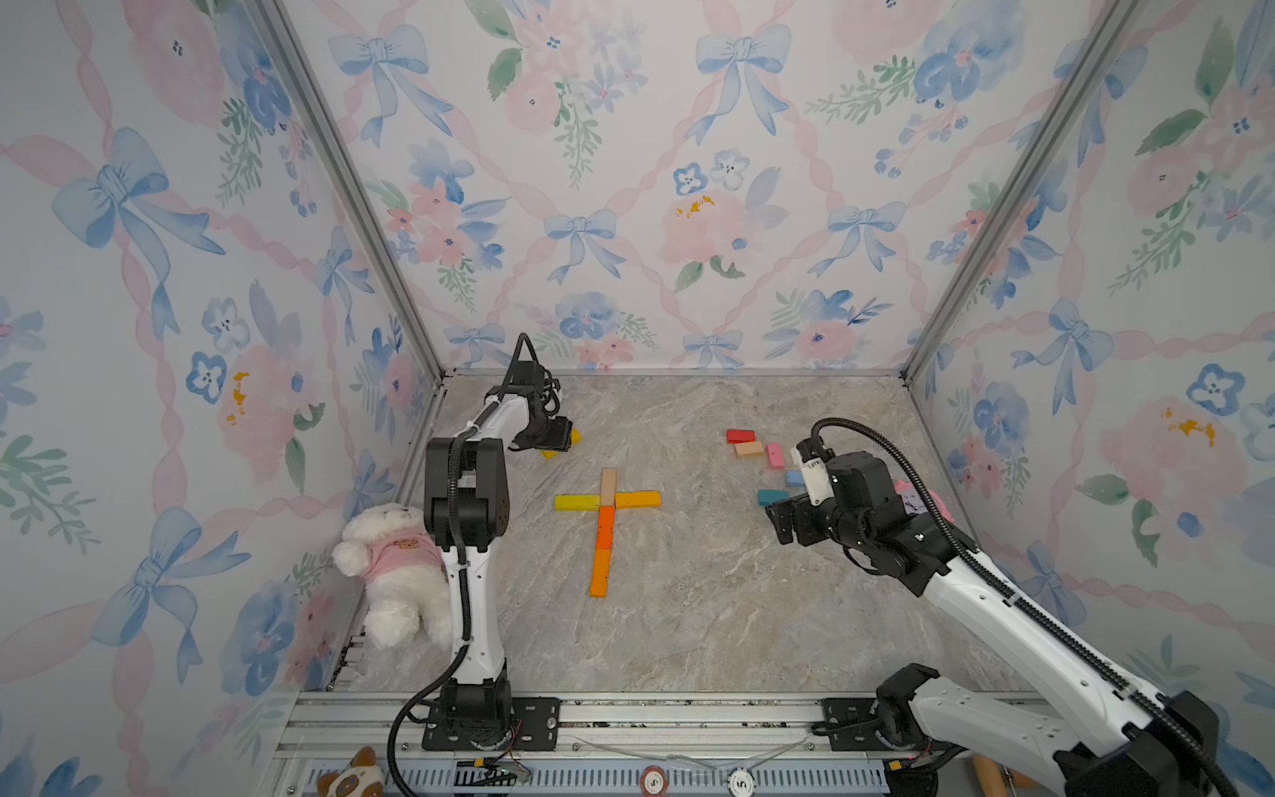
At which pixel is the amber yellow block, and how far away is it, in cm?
(622, 501), 98.9 cm
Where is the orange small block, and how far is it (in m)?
(600, 578), 0.896 m
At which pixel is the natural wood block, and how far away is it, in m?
(608, 481), 1.017 m
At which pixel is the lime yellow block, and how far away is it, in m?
(560, 503), 0.983 m
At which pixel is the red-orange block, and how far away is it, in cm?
(605, 525), 96.7 cm
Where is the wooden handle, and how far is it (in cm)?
(988, 775), 70.1 cm
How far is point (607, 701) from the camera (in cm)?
78.4
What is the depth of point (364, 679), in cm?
79.8
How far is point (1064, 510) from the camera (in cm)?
81.2
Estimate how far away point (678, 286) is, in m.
1.081
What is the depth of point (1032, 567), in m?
0.876
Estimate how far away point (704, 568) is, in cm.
91.4
